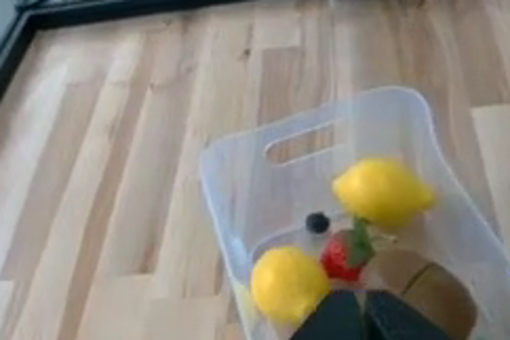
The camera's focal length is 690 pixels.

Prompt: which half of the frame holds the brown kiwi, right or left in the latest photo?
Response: Right.

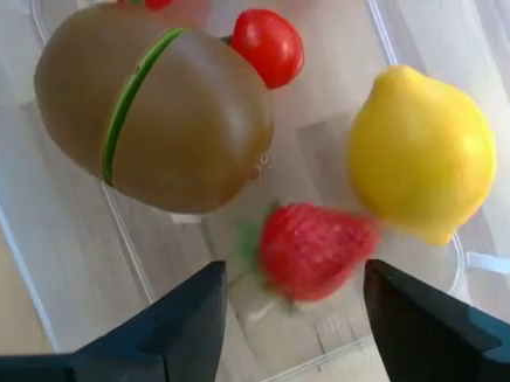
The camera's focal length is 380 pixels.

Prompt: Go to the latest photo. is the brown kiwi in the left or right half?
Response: Left.

